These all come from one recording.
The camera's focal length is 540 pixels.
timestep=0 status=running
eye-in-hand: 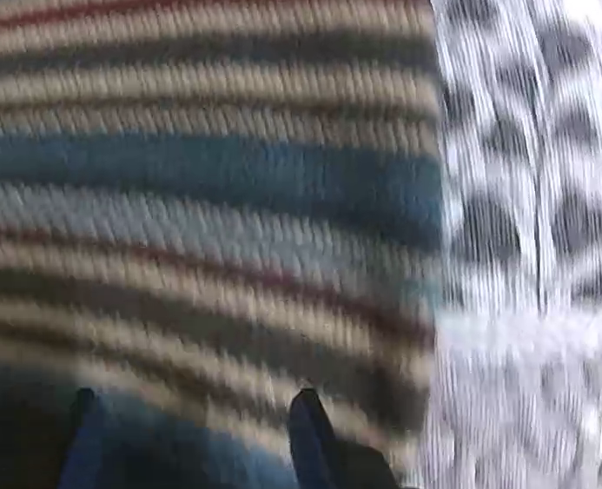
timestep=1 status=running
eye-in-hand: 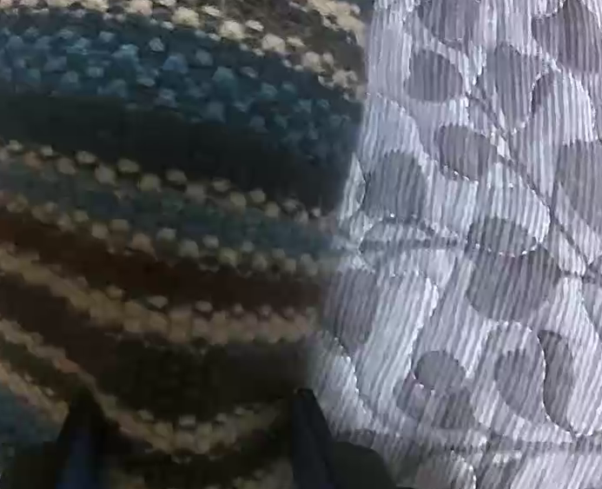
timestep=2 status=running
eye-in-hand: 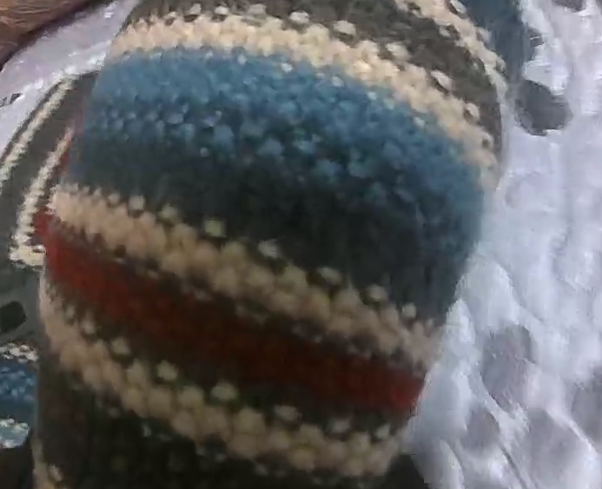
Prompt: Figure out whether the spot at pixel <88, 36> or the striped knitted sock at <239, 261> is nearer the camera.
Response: the striped knitted sock at <239, 261>

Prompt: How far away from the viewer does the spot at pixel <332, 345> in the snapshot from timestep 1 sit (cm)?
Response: roughly 13.3 centimetres

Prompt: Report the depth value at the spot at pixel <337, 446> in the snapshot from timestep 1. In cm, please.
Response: roughly 9.8 centimetres

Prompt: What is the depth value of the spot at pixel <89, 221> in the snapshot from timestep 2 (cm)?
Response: roughly 8.7 centimetres

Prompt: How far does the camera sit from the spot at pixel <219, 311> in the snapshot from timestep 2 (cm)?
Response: roughly 7.7 centimetres

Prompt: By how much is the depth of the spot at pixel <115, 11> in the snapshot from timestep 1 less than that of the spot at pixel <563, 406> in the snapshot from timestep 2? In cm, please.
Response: 6.0 centimetres

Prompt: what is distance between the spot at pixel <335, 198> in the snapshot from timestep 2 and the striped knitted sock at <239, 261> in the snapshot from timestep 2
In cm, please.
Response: roughly 1.7 centimetres

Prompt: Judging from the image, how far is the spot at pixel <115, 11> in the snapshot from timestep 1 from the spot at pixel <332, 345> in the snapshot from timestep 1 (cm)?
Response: roughly 9.2 centimetres

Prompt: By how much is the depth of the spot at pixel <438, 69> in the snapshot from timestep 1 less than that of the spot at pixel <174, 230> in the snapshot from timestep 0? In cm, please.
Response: 5.2 centimetres

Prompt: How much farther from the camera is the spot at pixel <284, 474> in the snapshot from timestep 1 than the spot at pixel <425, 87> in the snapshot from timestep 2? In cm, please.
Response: 3.6 centimetres

